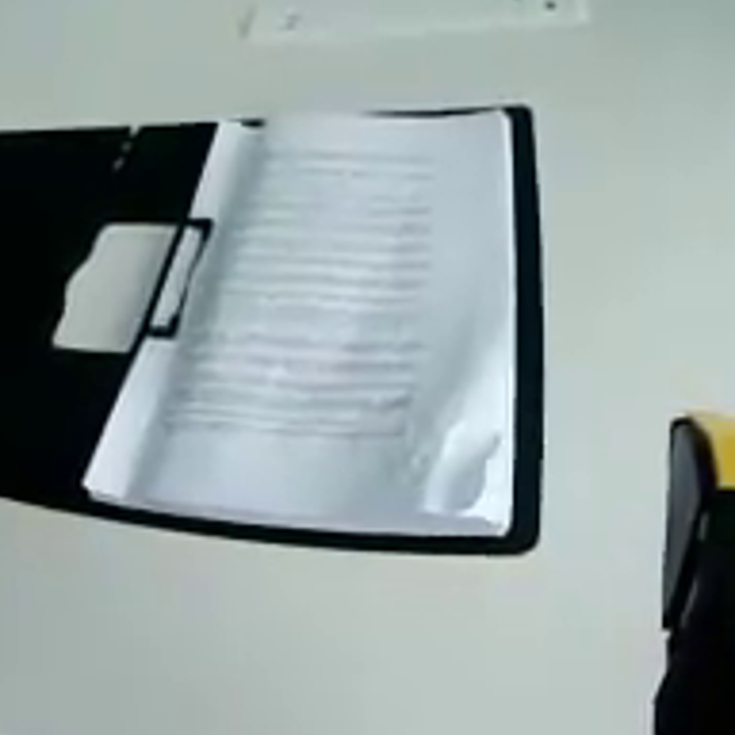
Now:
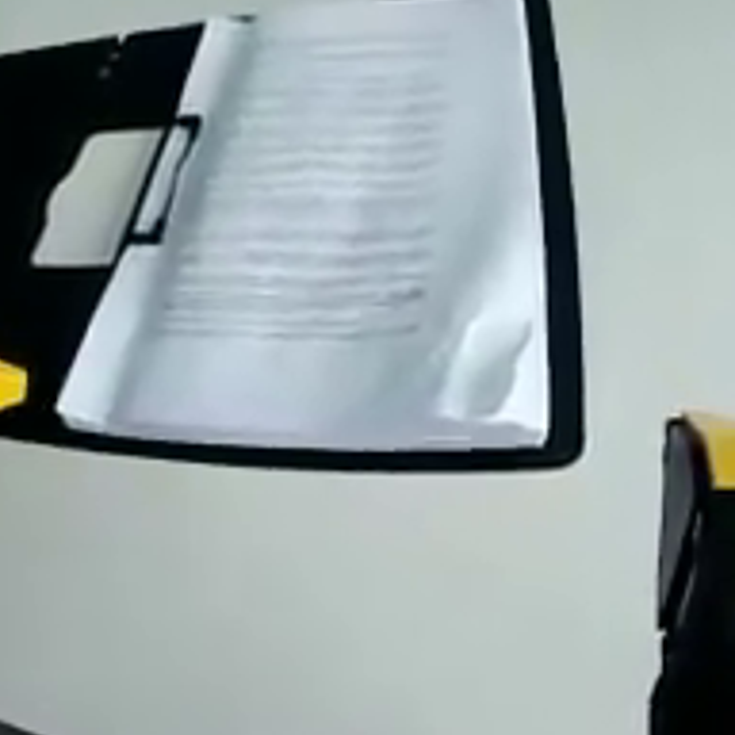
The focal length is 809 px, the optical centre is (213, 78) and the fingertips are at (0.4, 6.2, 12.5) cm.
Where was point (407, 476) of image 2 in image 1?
[392, 556]
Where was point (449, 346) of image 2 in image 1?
[431, 449]
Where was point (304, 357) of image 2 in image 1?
[305, 452]
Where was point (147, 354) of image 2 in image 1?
[165, 441]
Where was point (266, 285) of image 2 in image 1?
[272, 385]
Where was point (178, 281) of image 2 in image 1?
[192, 376]
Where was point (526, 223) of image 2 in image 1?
[501, 343]
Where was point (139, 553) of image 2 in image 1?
[158, 609]
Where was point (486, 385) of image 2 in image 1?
[461, 484]
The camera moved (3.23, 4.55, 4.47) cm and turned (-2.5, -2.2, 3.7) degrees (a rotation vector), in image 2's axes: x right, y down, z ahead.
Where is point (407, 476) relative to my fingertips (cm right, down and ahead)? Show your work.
Match in image 1: (392, 556)
Lens distortion: too large to triangulate
Depth by eye: about 28.0 cm
Right of the camera: about 7.5 cm
Down from the camera: about 15.4 cm
Offset = (right, down, depth) - fingertips = (7.5, 15.4, 28.0) - (0.4, 6.2, 12.5) = (7.1, 9.2, 15.5) cm
Is that point where the fingertips would close? no
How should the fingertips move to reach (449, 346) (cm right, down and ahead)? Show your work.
Match in image 1: (431, 449)
Lens distortion: too large to triangulate
Depth by eye: about 30.4 cm
Right of the camera: about 9.5 cm
Down from the camera: about 10.8 cm
Offset = (right, down, depth) - fingertips = (9.5, 10.8, 30.4) - (0.4, 6.2, 12.5) = (9.1, 4.6, 17.9) cm
Is that point where the fingertips would close? no
